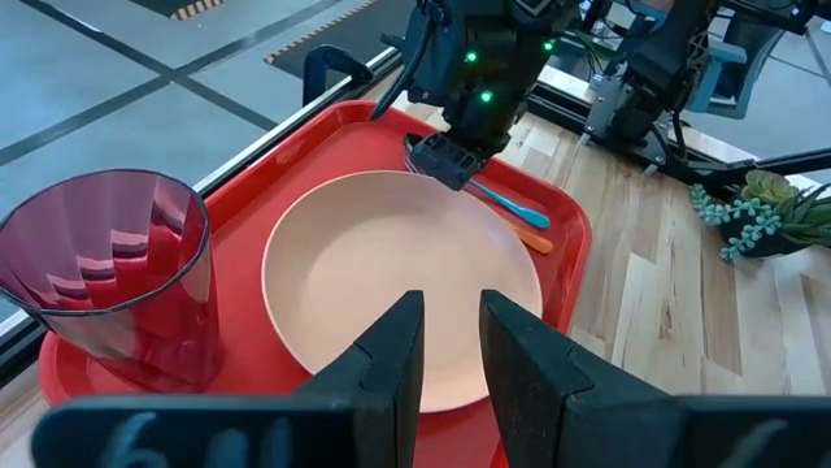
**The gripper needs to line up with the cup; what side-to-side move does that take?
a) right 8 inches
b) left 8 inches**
b) left 8 inches

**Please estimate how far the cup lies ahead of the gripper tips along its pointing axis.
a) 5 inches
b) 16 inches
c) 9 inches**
a) 5 inches

